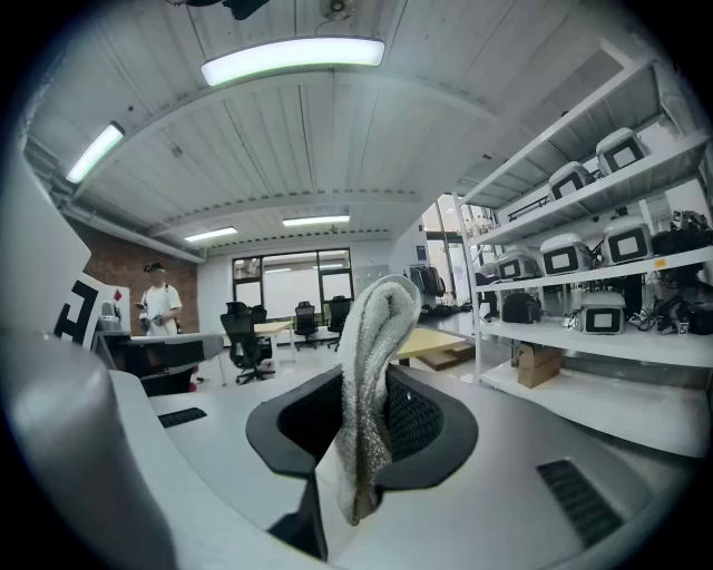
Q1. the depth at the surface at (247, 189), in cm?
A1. about 215.0 cm

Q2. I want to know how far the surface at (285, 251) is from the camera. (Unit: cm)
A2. about 448.5 cm

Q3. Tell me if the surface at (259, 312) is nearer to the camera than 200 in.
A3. yes

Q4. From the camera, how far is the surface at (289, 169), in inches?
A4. about 77.7 in

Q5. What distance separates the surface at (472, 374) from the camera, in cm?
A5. about 165.0 cm

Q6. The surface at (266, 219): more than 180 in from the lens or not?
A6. no

